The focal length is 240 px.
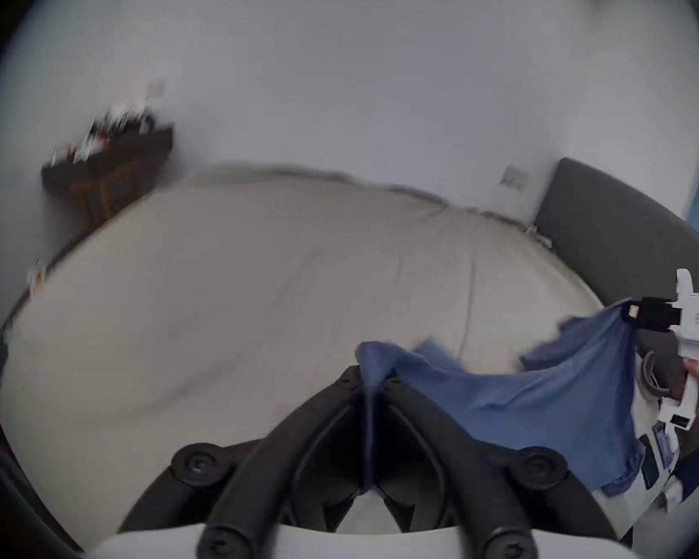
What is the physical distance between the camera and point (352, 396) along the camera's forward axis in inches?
3.44

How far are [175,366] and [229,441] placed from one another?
6.06 inches

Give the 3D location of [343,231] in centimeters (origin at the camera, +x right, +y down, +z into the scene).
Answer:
(-2.1, -14.8, 73.0)

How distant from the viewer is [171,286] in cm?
43.8

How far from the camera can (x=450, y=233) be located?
867 mm

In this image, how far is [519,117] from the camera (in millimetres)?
821

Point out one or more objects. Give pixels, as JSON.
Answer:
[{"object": "dark shelf", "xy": [105, 160]}]

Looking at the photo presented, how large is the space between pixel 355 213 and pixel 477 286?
1.637 ft

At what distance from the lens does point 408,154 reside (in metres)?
1.050

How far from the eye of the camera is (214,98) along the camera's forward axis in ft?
2.927

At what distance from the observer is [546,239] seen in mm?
1015

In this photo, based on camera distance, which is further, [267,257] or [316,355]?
[267,257]

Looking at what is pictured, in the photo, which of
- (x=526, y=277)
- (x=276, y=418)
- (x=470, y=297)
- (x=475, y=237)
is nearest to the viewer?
(x=276, y=418)

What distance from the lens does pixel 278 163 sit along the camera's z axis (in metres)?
1.126

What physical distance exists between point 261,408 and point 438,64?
135.1 centimetres

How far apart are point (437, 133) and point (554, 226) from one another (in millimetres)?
814

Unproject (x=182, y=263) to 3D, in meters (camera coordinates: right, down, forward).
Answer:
(-0.411, -0.034, 0.499)

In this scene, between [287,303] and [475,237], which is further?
[475,237]
